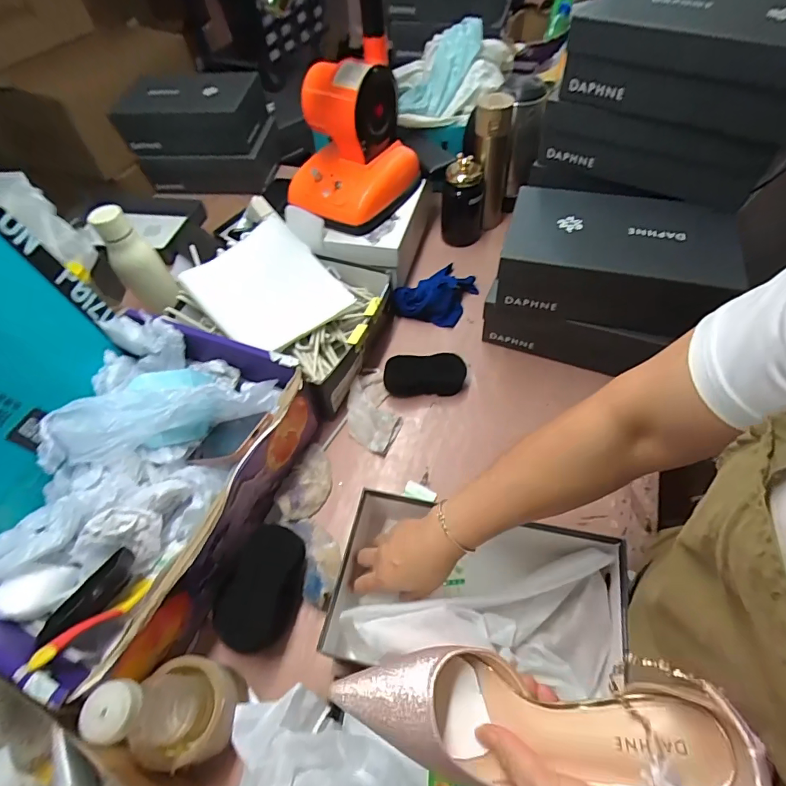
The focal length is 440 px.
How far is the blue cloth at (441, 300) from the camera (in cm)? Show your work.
Edge pixels: (392, 293), (478, 293)
Physical size ≈ 15.6 cm
Size in the image = 478 − 392 = 86 px
Depth = focal length × physical size / size in the image = 440 × 15.6 / 86 = 79.8 cm
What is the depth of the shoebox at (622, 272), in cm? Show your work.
Edge pixels: (503, 242), (747, 283)
Physical size ≈ 35.7 cm
Size in the image = √((747 − 503)² + (283 − 242)²) = 247 px
Depth = focal length × physical size / size in the image = 440 × 35.7 / 247 = 63.6 cm
